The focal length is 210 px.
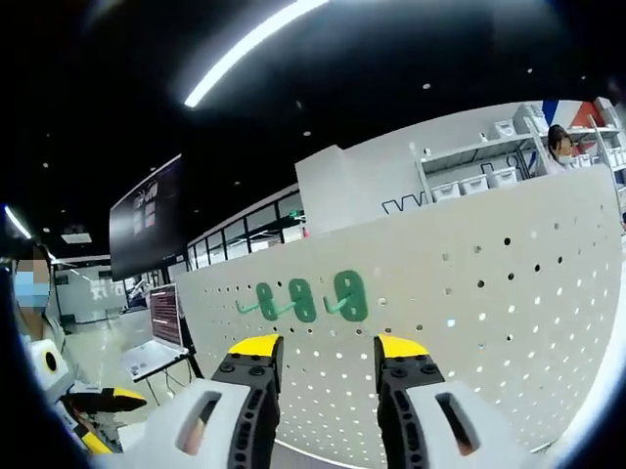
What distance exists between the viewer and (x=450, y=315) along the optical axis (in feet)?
0.414

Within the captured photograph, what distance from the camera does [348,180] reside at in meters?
2.737

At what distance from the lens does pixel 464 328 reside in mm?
120

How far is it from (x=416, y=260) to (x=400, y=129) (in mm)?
2901

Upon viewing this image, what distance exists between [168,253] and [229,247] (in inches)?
186.02

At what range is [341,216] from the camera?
107.75 inches

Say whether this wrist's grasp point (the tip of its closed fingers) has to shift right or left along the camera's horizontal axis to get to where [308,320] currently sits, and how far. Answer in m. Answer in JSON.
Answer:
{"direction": "left", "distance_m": 0.027}

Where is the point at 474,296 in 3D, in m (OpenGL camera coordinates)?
(0.108, -0.041, -0.117)

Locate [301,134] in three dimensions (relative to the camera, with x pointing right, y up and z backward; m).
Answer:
(-0.305, 1.408, -2.483)

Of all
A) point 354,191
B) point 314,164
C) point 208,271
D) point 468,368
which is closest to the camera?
point 468,368

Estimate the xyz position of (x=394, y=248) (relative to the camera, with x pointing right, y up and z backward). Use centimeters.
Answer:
(5.1, -0.6, -14.7)

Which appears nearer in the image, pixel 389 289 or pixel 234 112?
pixel 389 289

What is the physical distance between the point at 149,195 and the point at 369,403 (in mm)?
831

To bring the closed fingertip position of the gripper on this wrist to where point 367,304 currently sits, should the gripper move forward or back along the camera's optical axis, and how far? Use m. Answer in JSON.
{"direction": "forward", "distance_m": 0.031}

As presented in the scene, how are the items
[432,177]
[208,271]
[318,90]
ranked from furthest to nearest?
[432,177] > [318,90] > [208,271]

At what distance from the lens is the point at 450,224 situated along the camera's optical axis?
12.6 cm

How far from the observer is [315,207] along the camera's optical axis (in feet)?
9.559

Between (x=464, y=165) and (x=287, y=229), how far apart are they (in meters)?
3.271

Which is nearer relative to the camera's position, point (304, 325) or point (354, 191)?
point (304, 325)

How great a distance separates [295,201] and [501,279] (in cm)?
393.6

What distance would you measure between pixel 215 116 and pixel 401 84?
2.079 meters

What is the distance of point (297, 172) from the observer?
3061mm

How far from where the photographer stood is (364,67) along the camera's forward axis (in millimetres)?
1482

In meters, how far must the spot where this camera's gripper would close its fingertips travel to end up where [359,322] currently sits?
0.042

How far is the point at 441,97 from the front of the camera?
1783 mm

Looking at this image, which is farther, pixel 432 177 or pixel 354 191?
pixel 354 191

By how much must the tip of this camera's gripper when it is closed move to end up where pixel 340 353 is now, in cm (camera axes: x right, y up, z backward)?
(0.4, -5.0, -4.6)
